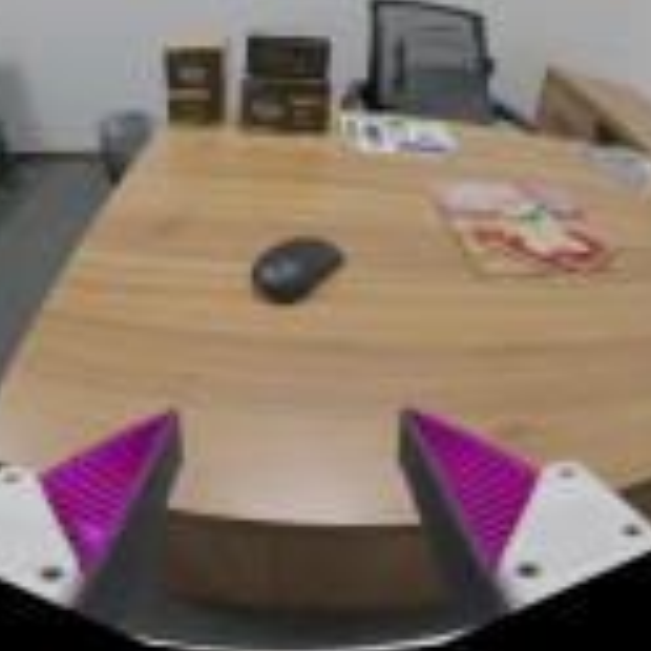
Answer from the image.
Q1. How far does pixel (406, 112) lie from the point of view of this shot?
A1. 124.8 centimetres

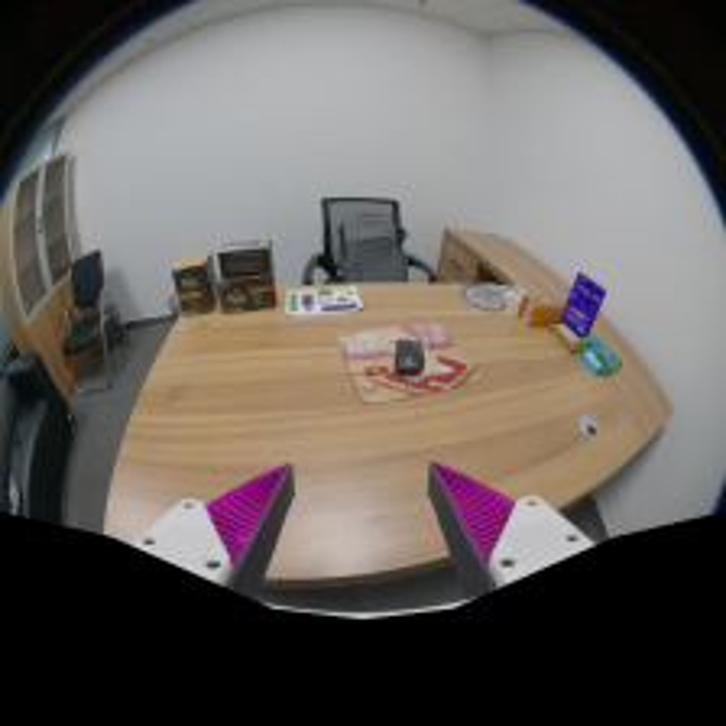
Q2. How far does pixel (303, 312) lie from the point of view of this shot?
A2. 69.5 centimetres

